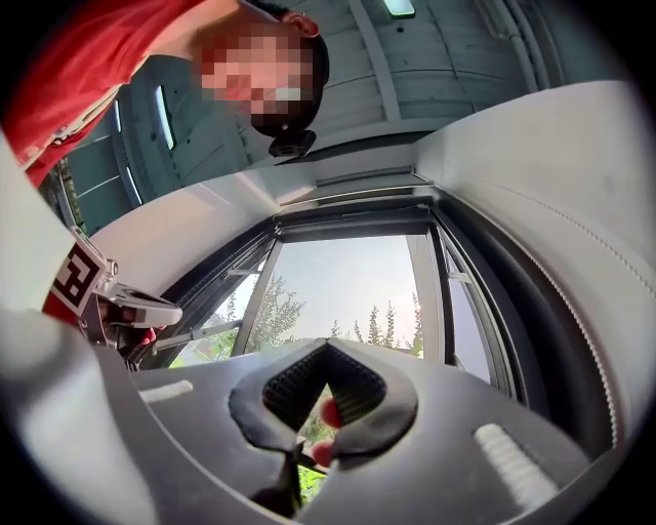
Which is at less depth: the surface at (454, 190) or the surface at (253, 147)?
The surface at (454, 190), I think.
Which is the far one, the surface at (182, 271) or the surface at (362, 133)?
Farther: the surface at (362, 133)
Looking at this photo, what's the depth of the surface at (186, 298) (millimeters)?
Roughly 346 mm.
